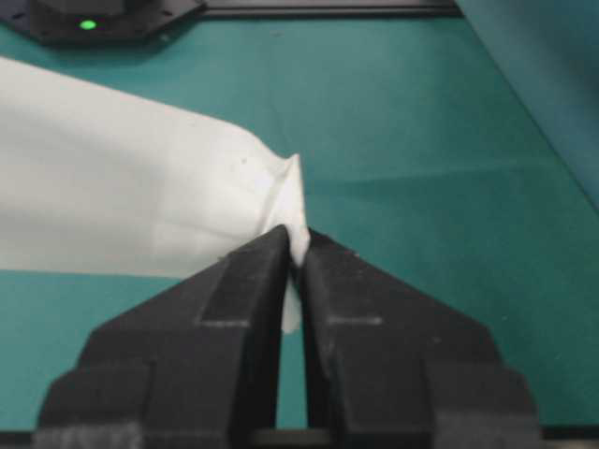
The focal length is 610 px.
| camera range to the green light at 87,24 | 500 mm |
| pixel 539,272 to the green light at 87,24 straight line | 397 mm |
| depth reading for pixel 200,98 | 466 mm |
